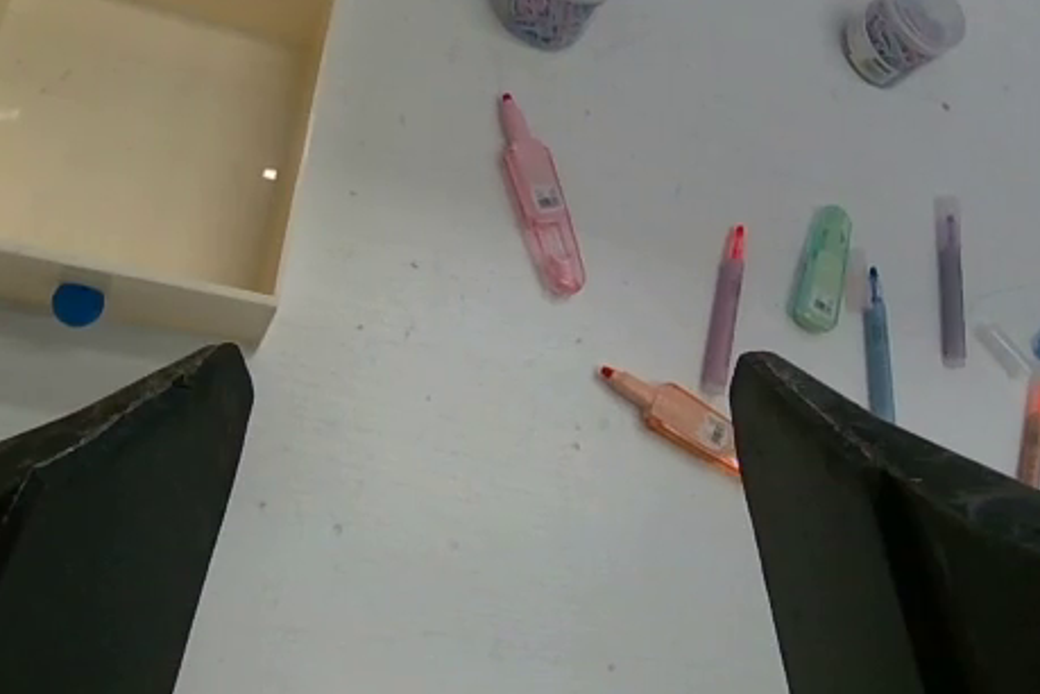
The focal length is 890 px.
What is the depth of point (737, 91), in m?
0.569
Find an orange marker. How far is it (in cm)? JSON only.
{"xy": [674, 411], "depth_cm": 46.2}
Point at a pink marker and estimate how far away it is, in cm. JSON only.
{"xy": [531, 178], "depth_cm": 47.7}
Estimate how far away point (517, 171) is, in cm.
47.8
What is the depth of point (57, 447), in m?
0.098
